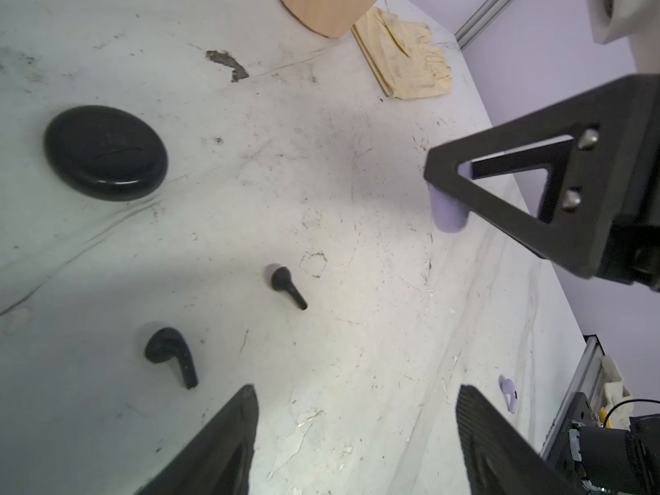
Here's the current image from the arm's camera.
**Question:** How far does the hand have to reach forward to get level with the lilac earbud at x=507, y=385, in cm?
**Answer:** 15.3

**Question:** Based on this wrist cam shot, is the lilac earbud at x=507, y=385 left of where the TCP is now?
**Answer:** no

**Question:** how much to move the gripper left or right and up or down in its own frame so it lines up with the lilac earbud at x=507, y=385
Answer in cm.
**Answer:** 17.0 right, 19.1 down

